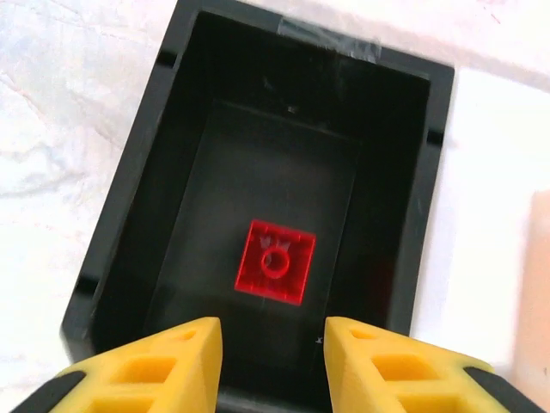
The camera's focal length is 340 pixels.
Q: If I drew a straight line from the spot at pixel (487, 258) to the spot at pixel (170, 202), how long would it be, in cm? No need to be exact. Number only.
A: 20
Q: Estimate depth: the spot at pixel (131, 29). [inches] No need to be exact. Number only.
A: 8
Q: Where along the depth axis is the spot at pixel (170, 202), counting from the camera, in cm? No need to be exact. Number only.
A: 17
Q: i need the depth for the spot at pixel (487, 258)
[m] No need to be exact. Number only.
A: 0.21
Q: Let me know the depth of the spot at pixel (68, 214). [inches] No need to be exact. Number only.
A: 8
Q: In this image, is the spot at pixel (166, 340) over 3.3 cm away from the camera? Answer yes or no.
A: Yes
